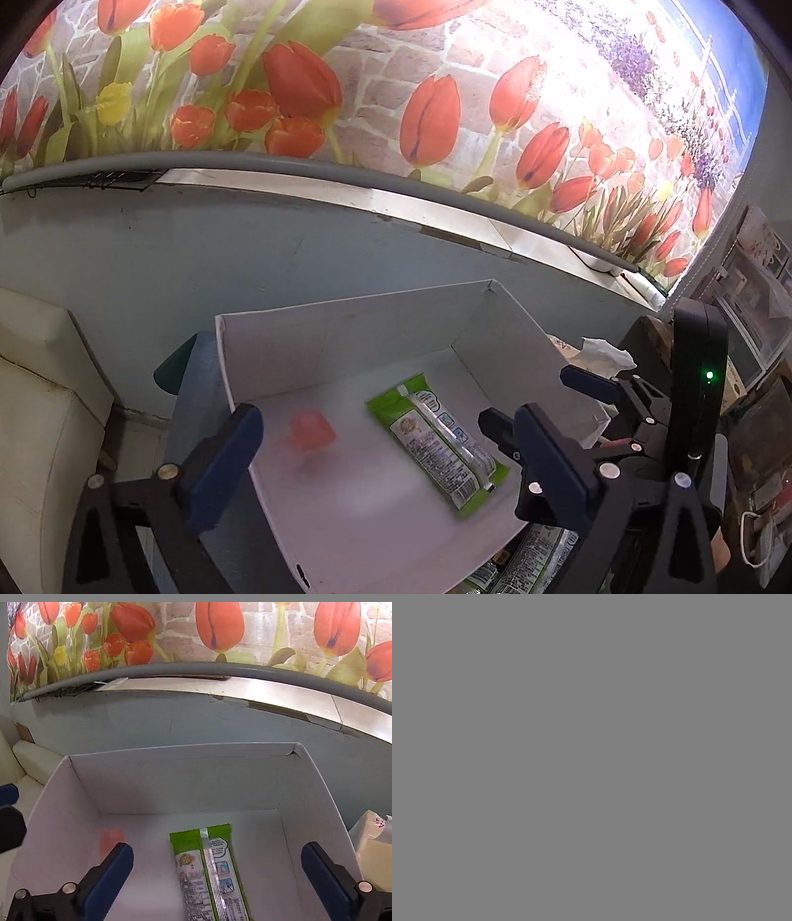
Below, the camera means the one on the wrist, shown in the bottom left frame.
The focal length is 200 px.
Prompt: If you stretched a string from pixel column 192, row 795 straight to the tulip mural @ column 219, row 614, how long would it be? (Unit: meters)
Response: Estimated: 0.235 meters.

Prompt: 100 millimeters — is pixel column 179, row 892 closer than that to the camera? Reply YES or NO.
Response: NO

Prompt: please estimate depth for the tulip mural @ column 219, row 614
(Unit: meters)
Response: Depth: 0.202 meters.

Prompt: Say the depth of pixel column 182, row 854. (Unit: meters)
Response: Roughly 0.220 meters from the viewpoint.

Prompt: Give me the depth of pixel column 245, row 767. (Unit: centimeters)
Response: About 22.8 centimeters.

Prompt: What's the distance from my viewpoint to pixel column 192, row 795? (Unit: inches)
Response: Roughly 10.2 inches from the viewpoint.

